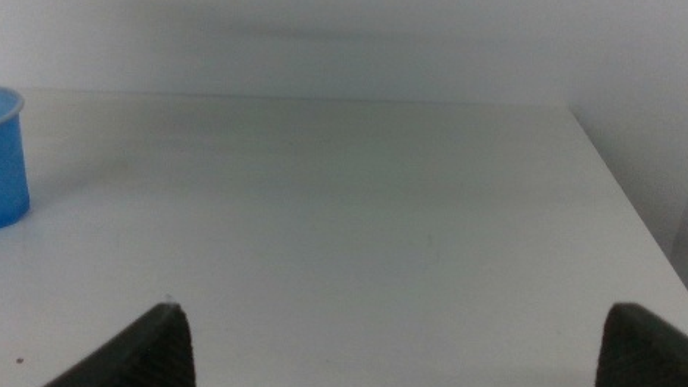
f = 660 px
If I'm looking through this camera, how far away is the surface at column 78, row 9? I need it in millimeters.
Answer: About 601 mm.
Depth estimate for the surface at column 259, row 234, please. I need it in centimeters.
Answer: About 44.1 cm.
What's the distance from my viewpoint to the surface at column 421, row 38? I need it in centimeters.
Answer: About 61.6 cm.
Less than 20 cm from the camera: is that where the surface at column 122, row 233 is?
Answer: No.
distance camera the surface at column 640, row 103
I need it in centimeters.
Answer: About 65.1 cm.
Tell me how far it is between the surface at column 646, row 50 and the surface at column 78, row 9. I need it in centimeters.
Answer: About 52.5 cm.
